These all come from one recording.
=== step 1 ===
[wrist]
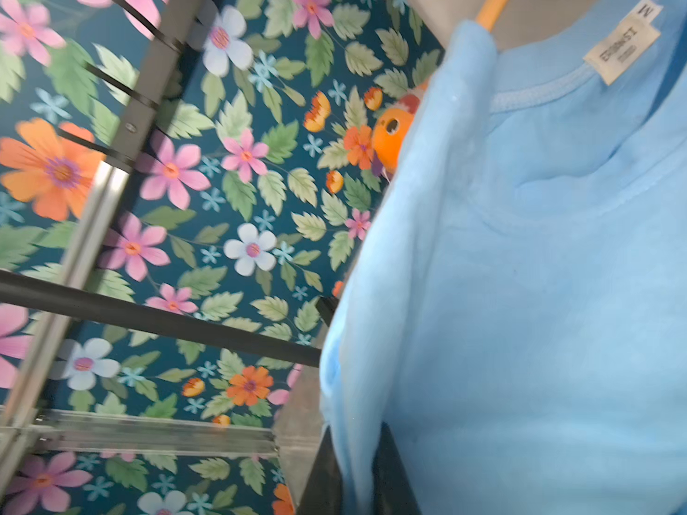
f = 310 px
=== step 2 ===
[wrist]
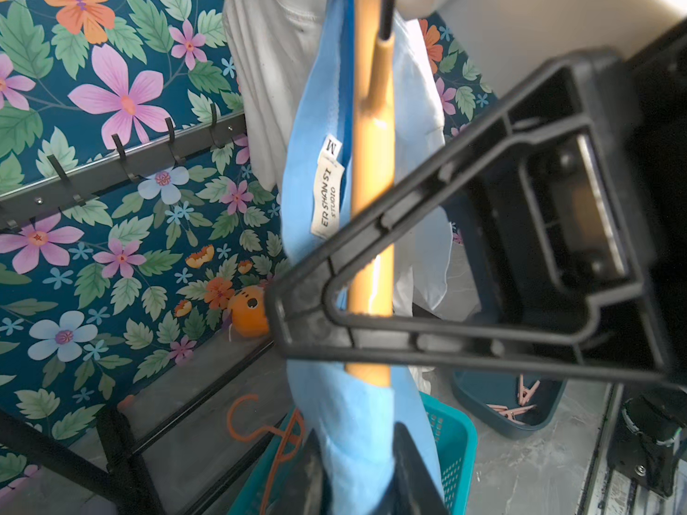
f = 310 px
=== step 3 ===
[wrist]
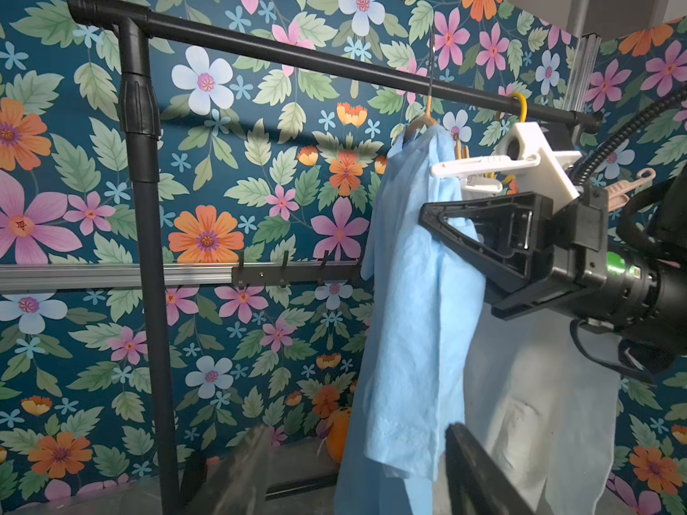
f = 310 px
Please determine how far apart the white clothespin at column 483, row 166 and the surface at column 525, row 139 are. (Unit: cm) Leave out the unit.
4.0
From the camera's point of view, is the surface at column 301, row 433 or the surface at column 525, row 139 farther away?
surface at column 301, row 433
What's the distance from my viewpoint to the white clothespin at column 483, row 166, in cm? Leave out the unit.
23.5
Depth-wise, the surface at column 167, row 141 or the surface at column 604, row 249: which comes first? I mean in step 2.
surface at column 604, row 249
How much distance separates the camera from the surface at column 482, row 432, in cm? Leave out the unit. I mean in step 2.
51.2
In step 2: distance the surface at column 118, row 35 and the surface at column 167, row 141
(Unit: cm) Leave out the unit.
13.6
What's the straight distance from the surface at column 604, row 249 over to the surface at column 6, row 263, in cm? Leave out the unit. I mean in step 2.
66.1
